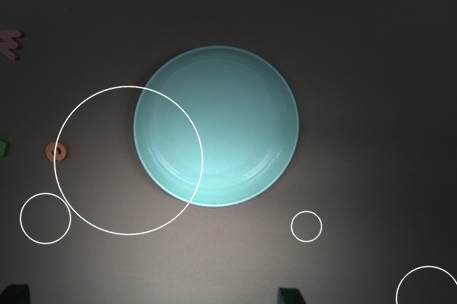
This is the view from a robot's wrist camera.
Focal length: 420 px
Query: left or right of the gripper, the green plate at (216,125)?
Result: right
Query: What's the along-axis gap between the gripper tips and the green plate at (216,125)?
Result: 36.7 centimeters
